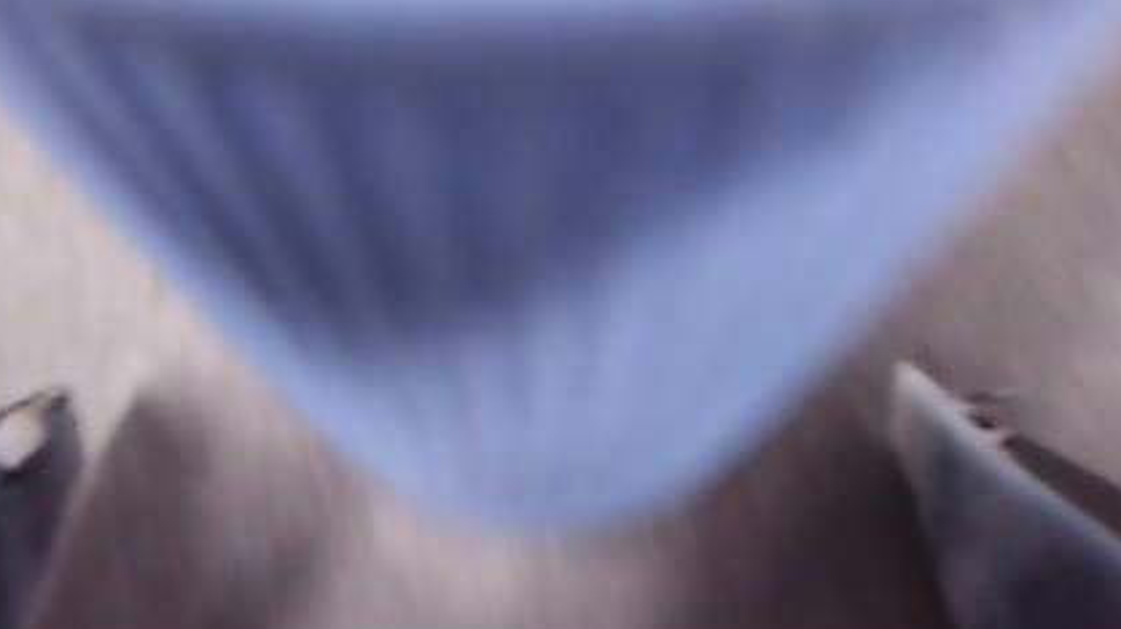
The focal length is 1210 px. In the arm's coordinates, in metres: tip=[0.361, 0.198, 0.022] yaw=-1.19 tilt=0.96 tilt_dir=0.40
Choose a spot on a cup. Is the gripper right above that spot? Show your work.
Cup: pixel (482, 143)
Where the gripper would land: (512, 480)
Offset right in the image ≈ -0.001 m
Offset up in the image ≈ -0.007 m (measured parallel to the ground, though from here the point appears above the landing spot)
Image right, in the arm's axes = (cos(yaw), sin(yaw)) = (cos(-1.19), sin(-1.19)) = (0.372, -0.928)
Image up, in the arm's axes = (-sin(yaw), cos(yaw)) = (0.928, 0.372)
Move = offset right × image right + offset up × image up = -0.001 × (0.372, -0.928) + (-0.007) × (0.928, 0.372) = (-0.007, -0.002) m
Goal = tip + move = (0.361, 0.198) + (-0.007, -0.002) = (0.354, 0.196) m
Distance to move = √((-0.007)² + (-0.002)²) = 0.007 m
Lined up (within 0.02 m)? 0.007 < 0.02, so yes
